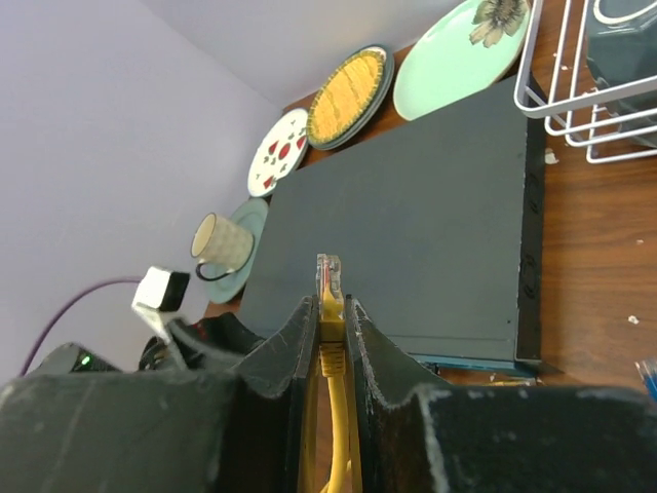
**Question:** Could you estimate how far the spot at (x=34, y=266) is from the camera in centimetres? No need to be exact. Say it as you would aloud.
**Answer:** Sixty-seven centimetres

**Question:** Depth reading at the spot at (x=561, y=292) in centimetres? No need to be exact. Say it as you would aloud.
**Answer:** Thirty-three centimetres

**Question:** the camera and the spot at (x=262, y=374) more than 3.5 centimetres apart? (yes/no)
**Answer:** Yes

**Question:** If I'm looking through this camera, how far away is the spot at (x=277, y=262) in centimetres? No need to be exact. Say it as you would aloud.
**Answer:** Sixty centimetres

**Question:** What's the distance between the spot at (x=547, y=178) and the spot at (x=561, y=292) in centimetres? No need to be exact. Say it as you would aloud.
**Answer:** Eleven centimetres

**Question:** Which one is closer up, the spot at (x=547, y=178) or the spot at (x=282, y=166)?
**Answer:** The spot at (x=547, y=178)

